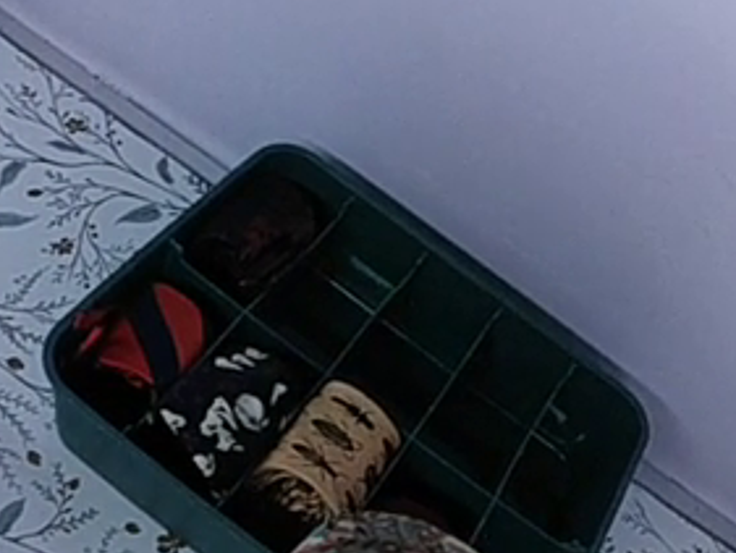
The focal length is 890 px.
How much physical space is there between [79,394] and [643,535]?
39.3 centimetres

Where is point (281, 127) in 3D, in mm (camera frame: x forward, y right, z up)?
(622, -62, 105)

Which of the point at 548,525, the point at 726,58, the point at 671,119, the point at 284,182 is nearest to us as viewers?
the point at 726,58

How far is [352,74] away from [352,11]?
0.04m

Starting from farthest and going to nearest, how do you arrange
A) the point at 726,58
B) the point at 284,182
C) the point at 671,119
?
the point at 284,182 > the point at 671,119 > the point at 726,58

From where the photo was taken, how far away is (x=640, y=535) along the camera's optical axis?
1.941 ft

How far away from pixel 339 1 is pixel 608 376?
11.45 inches

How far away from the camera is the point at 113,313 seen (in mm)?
475

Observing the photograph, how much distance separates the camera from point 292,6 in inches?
21.94

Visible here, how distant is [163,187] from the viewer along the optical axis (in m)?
0.63

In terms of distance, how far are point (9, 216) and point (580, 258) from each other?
37.9 cm

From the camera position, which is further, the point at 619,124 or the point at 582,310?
the point at 582,310

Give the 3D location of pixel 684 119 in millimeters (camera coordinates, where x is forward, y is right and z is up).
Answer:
(473, 176, 90)

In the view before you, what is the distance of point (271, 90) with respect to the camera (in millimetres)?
606

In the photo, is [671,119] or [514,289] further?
[514,289]

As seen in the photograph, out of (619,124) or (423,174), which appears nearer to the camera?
(619,124)

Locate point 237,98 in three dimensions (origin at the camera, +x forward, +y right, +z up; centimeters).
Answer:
(62.6, -9.4, 12.6)

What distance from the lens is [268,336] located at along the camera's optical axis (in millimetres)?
508

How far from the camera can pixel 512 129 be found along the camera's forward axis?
1.747 feet

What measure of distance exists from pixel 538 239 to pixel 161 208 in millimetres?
260

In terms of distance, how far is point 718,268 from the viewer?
0.52m

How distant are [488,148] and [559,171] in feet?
0.15

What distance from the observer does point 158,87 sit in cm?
65.8
